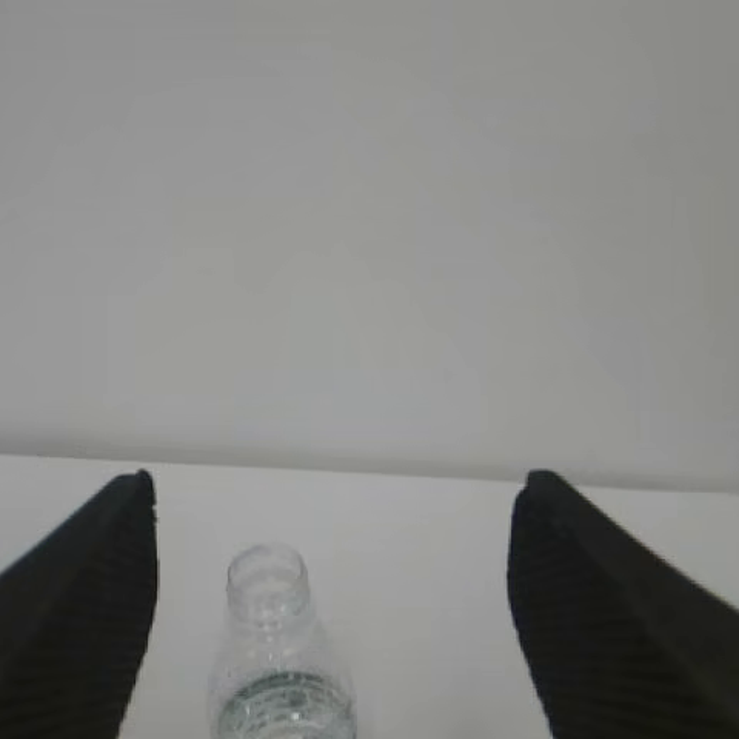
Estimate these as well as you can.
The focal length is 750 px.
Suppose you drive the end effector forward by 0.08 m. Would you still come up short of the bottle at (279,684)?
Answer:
Yes.
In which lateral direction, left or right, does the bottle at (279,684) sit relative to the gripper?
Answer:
Compared with the jaws, the bottle at (279,684) is off to the left.
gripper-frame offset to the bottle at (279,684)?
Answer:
Measured from the fingertips in the gripper's frame, the bottle at (279,684) lies 0.018 m to the left, 0.169 m down and 0.113 m forward.
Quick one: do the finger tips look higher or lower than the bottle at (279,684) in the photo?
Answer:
In the photo, the finger tips appear higher than the bottle at (279,684).
